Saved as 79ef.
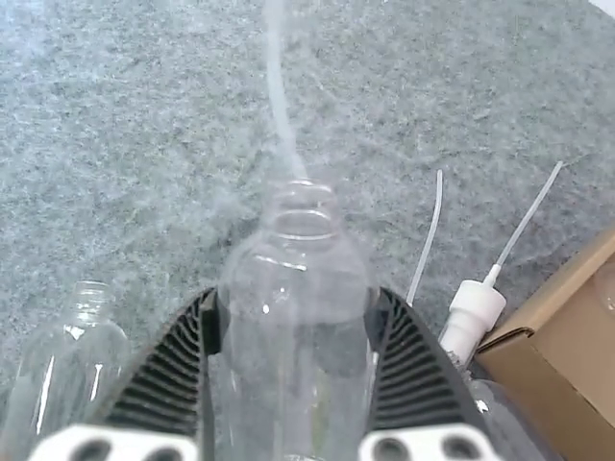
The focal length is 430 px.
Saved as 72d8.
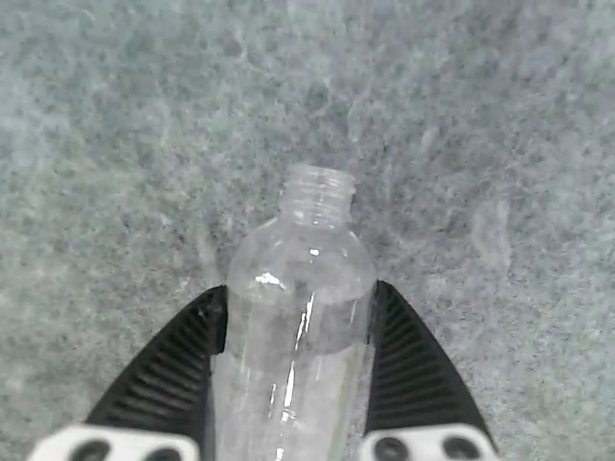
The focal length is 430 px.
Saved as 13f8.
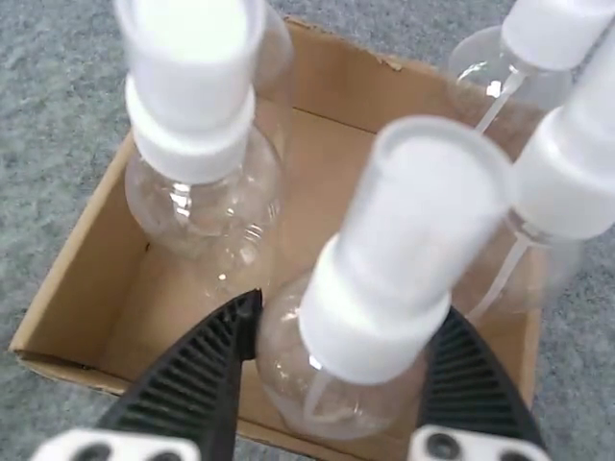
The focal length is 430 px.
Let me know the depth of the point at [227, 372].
around 10.2 centimetres
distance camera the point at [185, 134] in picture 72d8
around 12.7 centimetres
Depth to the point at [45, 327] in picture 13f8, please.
around 16.5 centimetres
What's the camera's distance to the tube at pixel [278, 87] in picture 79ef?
around 28.7 centimetres
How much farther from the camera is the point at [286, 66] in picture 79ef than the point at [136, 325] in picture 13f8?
6.8 centimetres
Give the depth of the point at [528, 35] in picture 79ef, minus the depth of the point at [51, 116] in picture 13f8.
7.9 centimetres
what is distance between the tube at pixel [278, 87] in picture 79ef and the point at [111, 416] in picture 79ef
around 24.4 centimetres
